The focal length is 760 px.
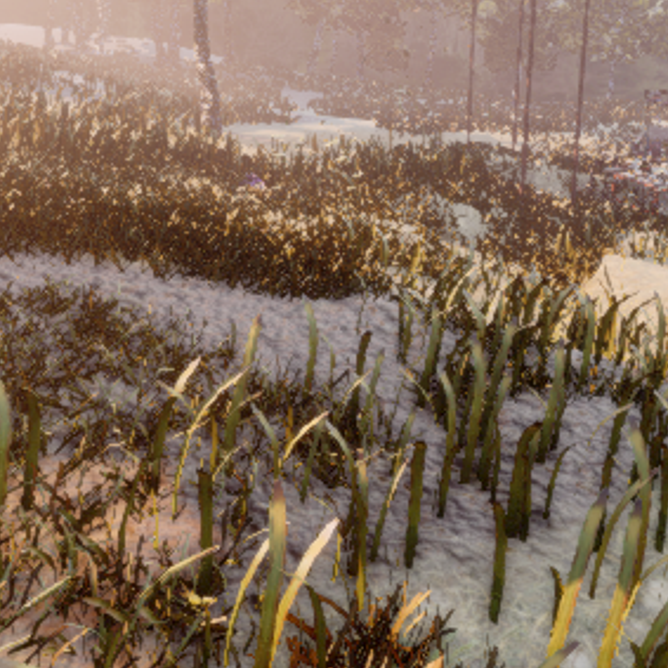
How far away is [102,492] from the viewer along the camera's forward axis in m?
5.50

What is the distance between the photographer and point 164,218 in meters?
13.3

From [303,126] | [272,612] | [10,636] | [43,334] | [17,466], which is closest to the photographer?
[272,612]

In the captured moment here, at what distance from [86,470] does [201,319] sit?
11.8 ft

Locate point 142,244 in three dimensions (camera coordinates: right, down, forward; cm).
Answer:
(-271, -143, 1184)

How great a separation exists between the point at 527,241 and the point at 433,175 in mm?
4266

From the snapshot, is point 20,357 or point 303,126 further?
point 303,126

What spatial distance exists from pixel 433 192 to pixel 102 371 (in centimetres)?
1515

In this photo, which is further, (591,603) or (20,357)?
(20,357)

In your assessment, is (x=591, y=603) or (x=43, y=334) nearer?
(x=591, y=603)

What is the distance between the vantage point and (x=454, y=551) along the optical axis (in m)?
5.14

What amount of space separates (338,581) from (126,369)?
3052mm

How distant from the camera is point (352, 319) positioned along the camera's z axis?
32.2 ft

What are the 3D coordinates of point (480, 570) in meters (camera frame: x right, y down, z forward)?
(0.96, 1.43, 4.96)

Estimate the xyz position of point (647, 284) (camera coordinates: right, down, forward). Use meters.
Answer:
(6.93, -1.08, 15.74)

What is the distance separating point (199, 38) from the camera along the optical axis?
101 feet

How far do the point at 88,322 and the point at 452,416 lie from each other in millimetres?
4340

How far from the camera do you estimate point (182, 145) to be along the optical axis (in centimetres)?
2491

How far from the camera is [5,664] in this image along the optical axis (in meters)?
2.57

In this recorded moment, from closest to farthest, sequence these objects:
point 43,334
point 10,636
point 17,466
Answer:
point 10,636, point 17,466, point 43,334

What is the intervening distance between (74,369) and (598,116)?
54914 millimetres

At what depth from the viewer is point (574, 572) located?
12.2ft

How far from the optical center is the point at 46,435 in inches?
228
